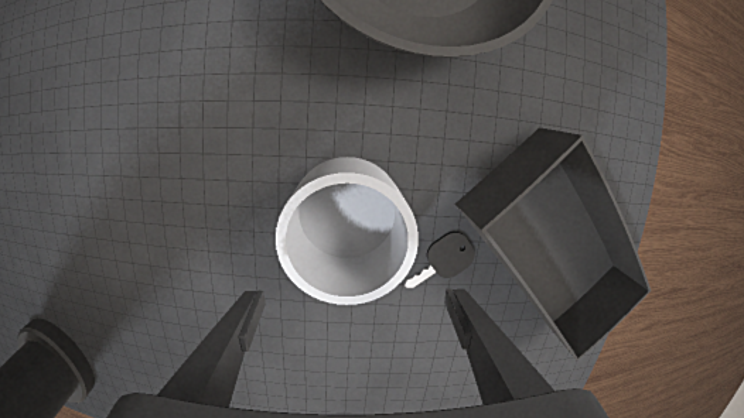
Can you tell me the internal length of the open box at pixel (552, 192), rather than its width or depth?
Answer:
~0.127 m.
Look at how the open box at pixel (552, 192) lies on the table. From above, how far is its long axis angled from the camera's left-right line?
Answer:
~49 deg.
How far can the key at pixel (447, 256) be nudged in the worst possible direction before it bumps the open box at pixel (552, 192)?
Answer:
~0.007 m.
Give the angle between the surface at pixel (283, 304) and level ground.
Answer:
~0 deg.
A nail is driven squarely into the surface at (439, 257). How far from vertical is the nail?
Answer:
~0 deg.
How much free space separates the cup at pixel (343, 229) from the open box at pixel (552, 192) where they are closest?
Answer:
~0.031 m.
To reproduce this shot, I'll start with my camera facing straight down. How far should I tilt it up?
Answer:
~17 deg.
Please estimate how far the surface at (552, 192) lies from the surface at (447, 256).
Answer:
~0.079 m.
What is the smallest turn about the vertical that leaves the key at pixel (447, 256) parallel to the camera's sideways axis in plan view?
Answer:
~36 deg.
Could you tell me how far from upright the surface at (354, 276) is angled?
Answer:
~1 deg.
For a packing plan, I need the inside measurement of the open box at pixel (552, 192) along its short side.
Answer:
~0.067 m.
